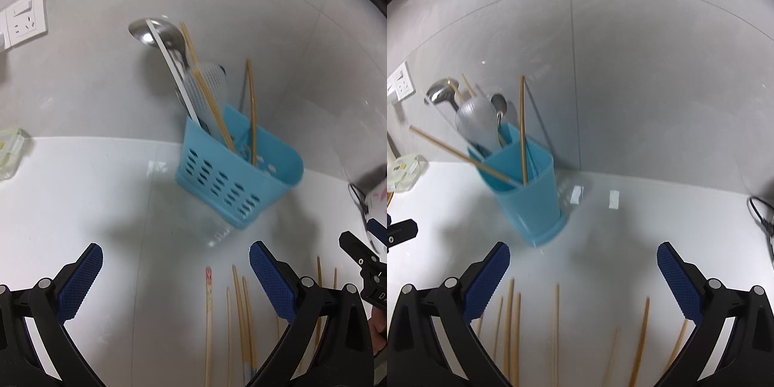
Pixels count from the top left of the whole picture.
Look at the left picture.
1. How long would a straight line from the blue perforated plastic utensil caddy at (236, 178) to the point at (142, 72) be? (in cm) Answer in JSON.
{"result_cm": 20.5}
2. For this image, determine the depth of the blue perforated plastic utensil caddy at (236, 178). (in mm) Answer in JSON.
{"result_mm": 219}
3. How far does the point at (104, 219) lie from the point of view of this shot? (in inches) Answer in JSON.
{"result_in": 10.1}
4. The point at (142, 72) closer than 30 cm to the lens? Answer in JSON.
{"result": true}
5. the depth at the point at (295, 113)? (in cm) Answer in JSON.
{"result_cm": 27.9}
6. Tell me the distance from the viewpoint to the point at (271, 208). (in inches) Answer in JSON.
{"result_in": 13.0}
